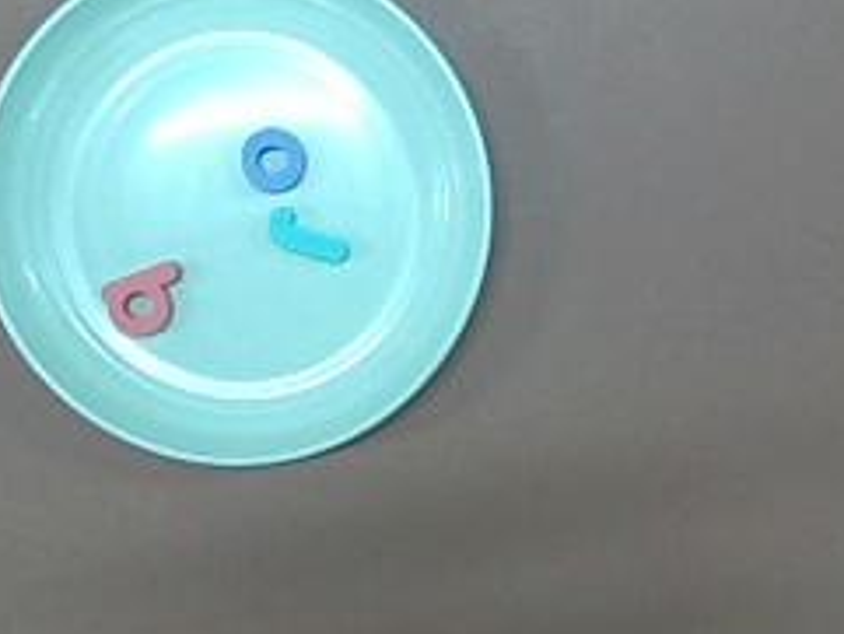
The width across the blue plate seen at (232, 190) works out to 0.198 m.
